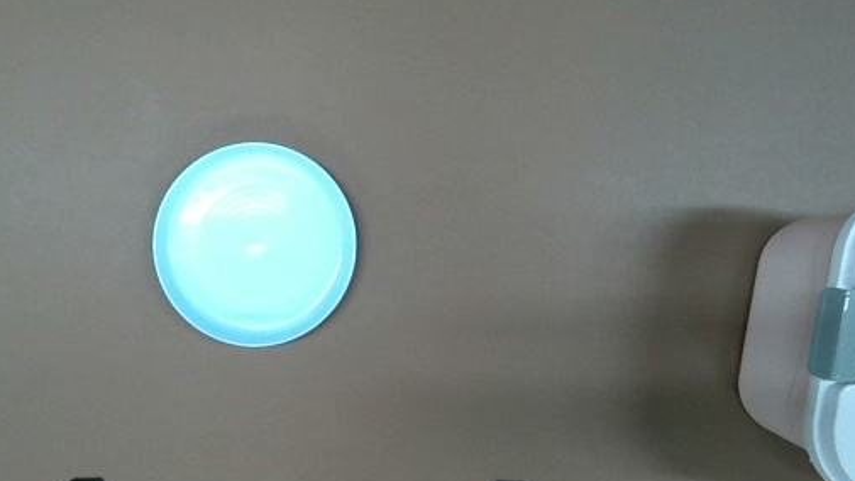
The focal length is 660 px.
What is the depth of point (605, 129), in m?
0.605
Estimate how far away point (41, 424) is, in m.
0.628
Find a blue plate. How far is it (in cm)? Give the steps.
Position in the image: (254, 244)
Endpoints: (153, 244), (356, 244)
Size in the image = 356 - 153 = 203 px
Physical size ≈ 18.8 cm
Depth = focal length × physical size / size in the image = 660 × 18.8 / 203 = 61.1 cm
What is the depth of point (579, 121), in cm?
60.5
